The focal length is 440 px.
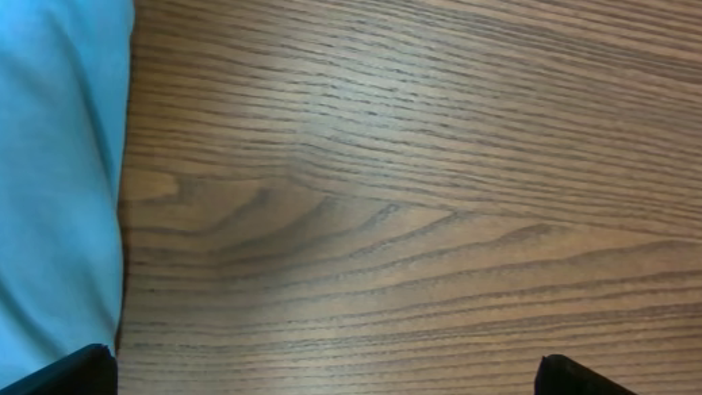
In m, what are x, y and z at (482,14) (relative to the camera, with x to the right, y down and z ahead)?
(0.059, -0.082, 0.203)

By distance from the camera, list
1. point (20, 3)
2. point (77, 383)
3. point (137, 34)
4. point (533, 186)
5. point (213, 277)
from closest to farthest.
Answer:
point (77, 383) < point (20, 3) < point (137, 34) < point (213, 277) < point (533, 186)

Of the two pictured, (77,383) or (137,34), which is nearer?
(77,383)

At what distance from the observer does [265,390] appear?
219 millimetres

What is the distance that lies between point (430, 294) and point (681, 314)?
16.0cm

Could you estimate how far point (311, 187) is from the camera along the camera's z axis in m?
0.203

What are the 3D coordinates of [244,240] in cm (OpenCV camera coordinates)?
(-5.0, 2.0, 20.1)

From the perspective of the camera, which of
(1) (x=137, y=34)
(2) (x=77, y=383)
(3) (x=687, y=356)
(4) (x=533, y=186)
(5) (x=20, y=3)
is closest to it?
(2) (x=77, y=383)

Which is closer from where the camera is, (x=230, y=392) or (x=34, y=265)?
(x=34, y=265)

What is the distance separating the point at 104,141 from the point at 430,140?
0.465 ft

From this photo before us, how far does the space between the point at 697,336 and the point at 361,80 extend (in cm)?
25.7

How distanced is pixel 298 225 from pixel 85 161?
9.2 centimetres

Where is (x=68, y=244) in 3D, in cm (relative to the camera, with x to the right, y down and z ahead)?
(-11.6, 1.9, 17.3)

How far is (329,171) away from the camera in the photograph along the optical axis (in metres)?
0.203

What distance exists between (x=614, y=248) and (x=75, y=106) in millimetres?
270

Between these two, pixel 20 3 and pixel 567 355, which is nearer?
pixel 20 3

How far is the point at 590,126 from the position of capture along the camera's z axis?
227mm

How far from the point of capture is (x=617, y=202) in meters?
0.239

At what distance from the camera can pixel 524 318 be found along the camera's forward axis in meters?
0.243

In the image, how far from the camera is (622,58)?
0.730 ft

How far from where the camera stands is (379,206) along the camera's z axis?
212mm

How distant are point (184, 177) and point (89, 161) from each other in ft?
0.122

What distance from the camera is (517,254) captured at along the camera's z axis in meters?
0.233
